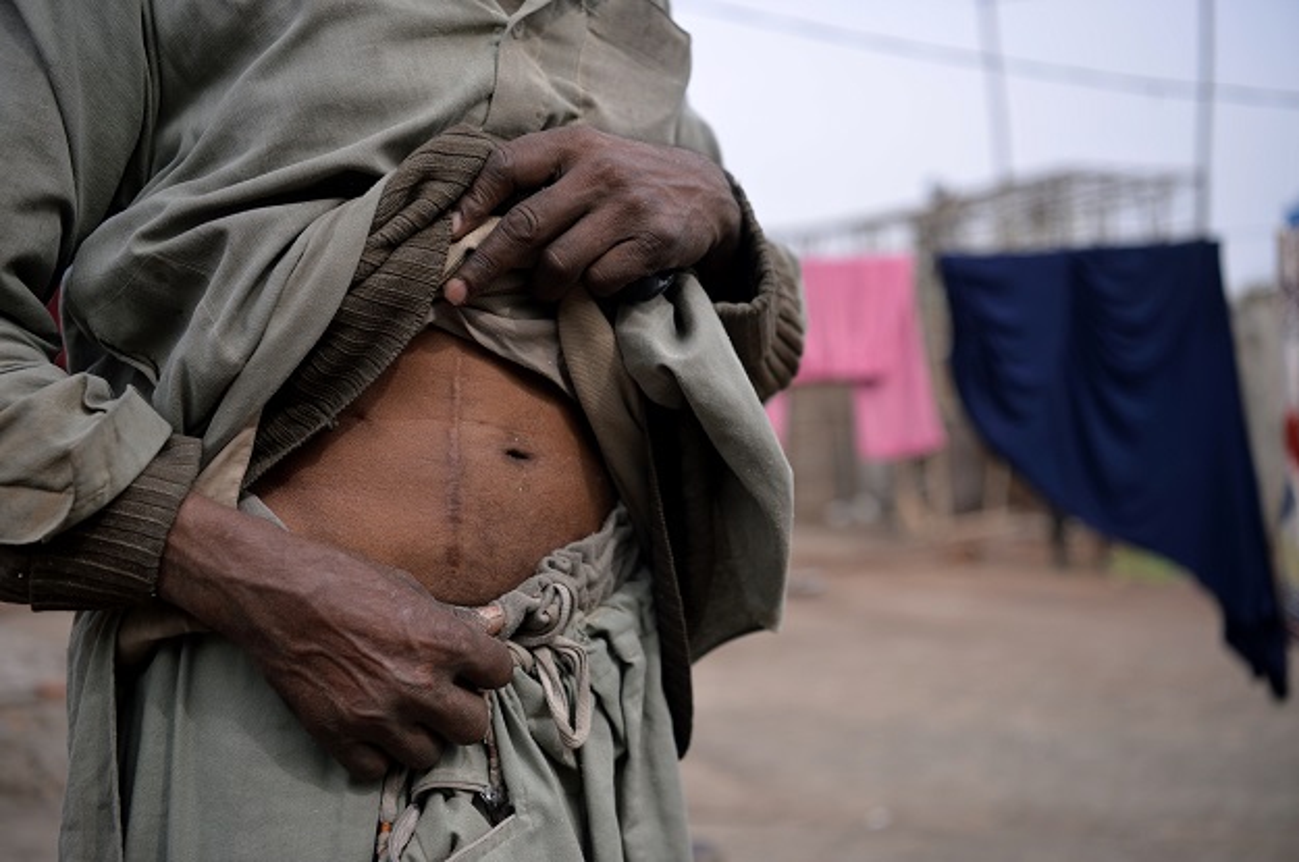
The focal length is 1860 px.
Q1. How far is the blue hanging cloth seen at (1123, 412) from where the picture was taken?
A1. 4.27 m

